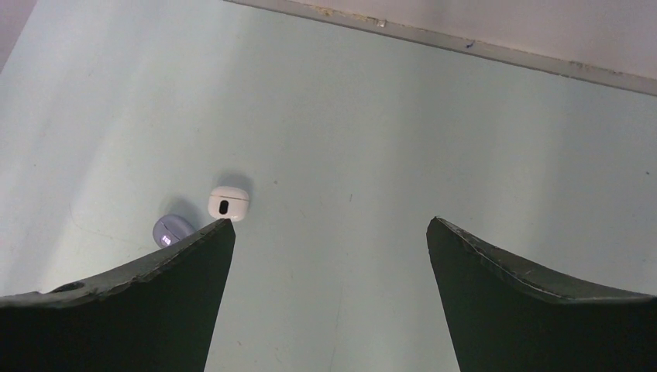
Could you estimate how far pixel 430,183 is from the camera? I'd say 43.0 cm.
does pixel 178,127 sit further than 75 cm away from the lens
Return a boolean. False
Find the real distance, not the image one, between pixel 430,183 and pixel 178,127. approx 37.0 cm
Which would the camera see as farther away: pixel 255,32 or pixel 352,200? pixel 255,32
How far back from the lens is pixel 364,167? 44.5 cm from the camera.
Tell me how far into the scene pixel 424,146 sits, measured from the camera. Estimated at 44.0 cm.
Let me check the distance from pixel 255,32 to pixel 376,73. I'd say 19.9 cm.
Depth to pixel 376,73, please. 46.8 cm or so.
